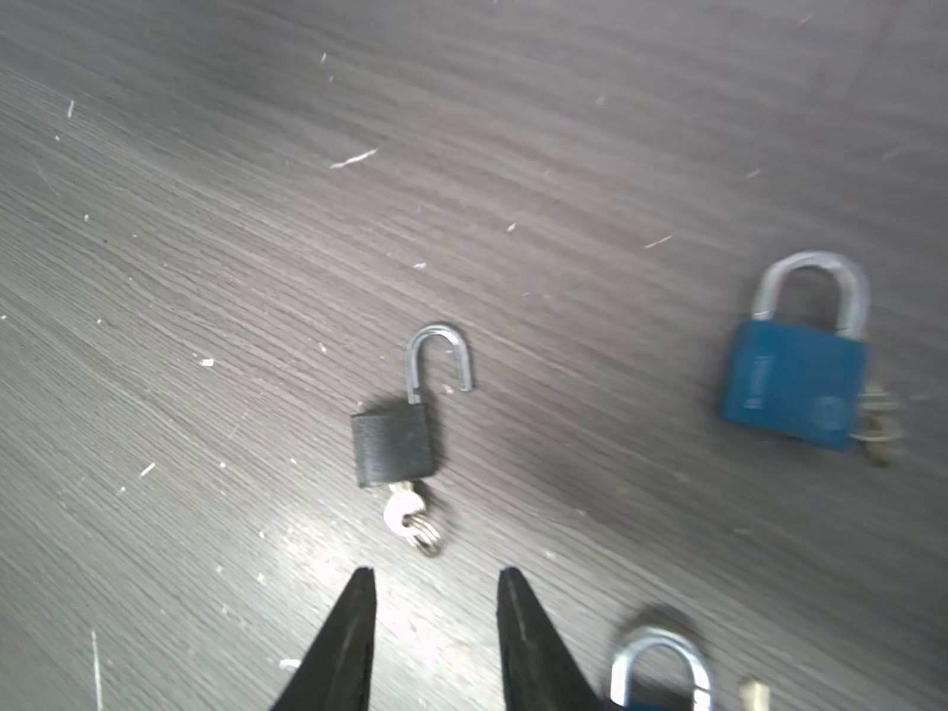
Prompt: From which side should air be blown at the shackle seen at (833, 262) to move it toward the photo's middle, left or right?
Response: right

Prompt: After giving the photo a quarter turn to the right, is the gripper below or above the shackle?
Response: above

